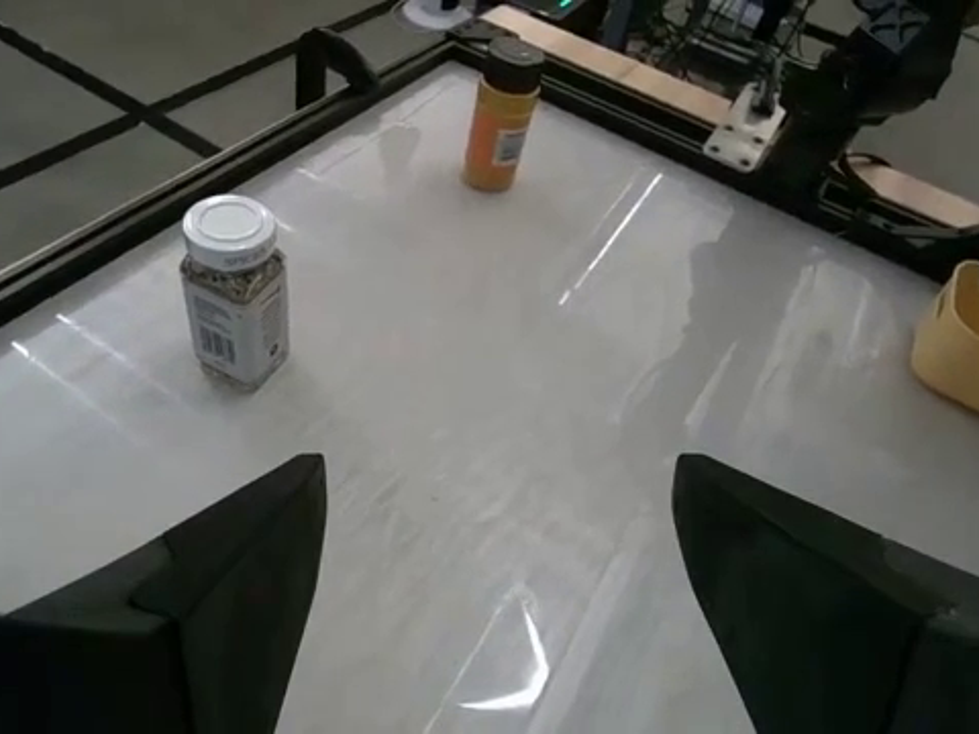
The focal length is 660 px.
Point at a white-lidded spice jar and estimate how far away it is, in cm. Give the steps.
Location: (231, 268)
Edges: (187, 296), (286, 287)
Apparent size = sqrt((286 - 187)**2 + (296 - 287)**2) = 99 px
Actual size ~ 5.2 cm
Distance from the camera = focal length * actual size / apparent size = 660 * 5.2 / 99 = 34.7 cm
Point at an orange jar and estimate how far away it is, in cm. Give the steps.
Location: (512, 68)
Edges: (485, 190), (520, 42)
Apparent size = sqrt((520 - 485)**2 + (190 - 42)**2) = 152 px
Actual size ~ 11.6 cm
Distance from the camera = focal length * actual size / apparent size = 660 * 11.6 / 152 = 50.4 cm
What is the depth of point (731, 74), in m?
2.34
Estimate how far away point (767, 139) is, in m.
0.66
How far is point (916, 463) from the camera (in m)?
0.44
